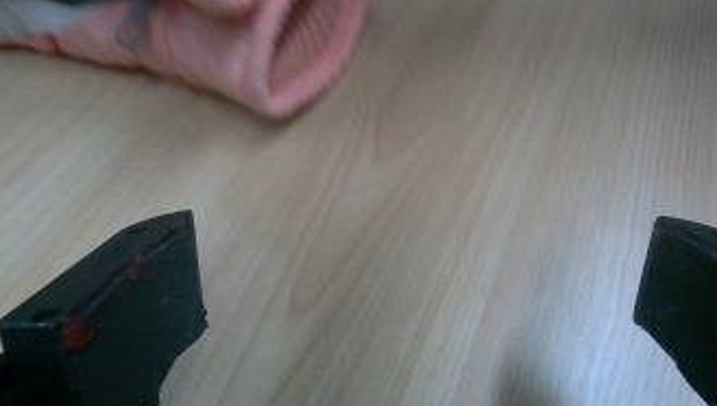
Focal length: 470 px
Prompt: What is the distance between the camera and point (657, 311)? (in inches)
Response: roughly 3.3 inches

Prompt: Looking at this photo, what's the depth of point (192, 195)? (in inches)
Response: roughly 6.1 inches

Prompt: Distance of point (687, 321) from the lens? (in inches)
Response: roughly 3.0 inches

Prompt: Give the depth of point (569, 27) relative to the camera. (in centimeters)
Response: roughly 19.6 centimeters

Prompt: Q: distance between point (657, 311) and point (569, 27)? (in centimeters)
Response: roughly 14.9 centimeters

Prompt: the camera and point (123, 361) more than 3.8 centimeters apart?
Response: yes

